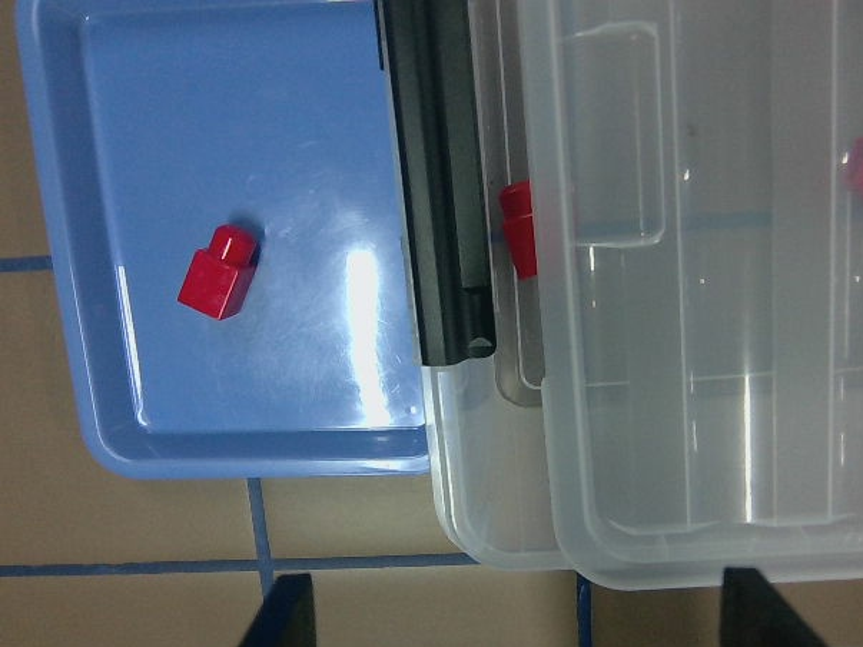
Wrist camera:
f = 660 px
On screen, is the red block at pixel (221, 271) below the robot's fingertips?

no

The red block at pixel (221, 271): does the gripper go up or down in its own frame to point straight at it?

up

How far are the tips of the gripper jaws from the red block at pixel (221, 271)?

328 millimetres

